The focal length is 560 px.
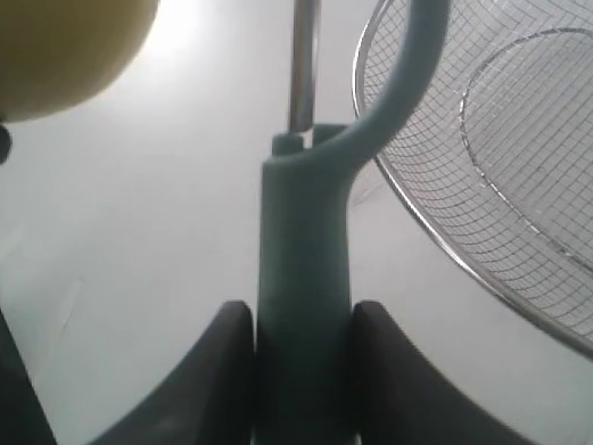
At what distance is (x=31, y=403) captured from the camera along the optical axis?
0.409 m

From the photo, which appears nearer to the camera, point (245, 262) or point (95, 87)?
point (95, 87)

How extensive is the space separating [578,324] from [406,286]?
88mm

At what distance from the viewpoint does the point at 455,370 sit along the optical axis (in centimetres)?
29.6

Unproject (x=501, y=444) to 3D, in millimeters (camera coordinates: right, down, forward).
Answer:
(25, 27, 70)

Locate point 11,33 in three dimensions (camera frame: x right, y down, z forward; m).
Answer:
(-0.041, -0.027, 0.081)

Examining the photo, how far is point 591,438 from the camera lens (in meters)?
0.261

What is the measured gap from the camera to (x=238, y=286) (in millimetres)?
372

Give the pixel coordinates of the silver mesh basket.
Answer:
(479, 256)

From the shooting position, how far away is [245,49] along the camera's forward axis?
45.2cm

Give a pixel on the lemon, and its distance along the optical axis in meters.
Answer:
(36, 27), 0.083 meters

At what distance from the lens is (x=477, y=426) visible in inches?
2.92

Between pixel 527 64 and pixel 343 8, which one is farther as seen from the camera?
pixel 343 8

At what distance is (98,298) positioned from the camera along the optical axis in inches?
16.64

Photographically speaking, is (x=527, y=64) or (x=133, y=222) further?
(x=133, y=222)

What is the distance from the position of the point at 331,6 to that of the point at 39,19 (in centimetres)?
37.8

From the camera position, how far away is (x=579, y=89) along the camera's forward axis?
31.6 cm

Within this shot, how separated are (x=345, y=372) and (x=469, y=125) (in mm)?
267

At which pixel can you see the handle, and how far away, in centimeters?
[303, 244], 10.3 centimeters

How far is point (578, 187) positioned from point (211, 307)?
0.232 m
